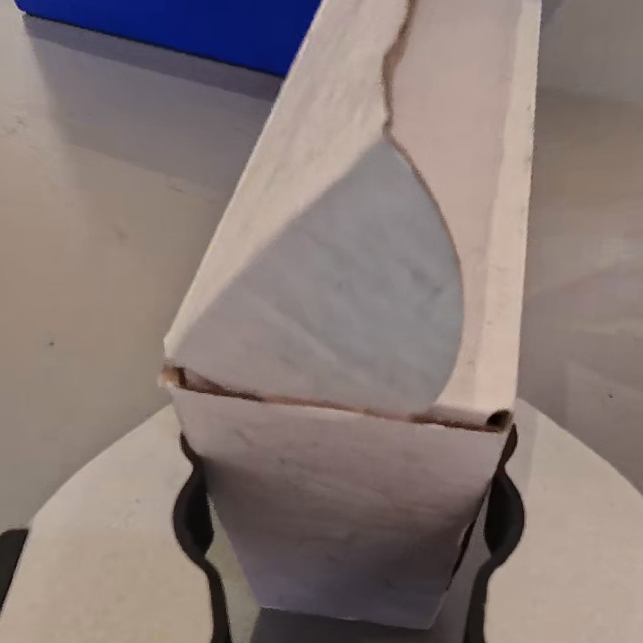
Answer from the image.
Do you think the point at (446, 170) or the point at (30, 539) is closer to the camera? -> point at (30, 539)
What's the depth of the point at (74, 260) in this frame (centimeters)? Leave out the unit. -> 27.4
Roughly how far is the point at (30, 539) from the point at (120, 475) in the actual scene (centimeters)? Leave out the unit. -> 1.8
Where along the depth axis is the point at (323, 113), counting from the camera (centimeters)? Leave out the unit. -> 10.8
